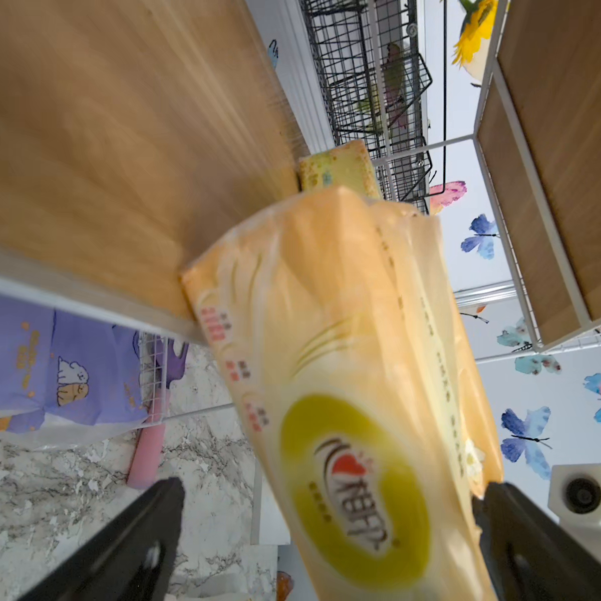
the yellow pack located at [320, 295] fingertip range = 57 millimetres.
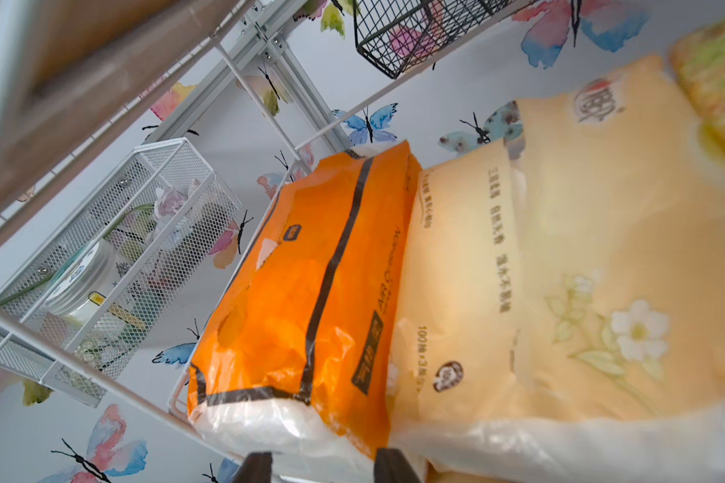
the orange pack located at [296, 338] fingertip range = 42 millimetres.
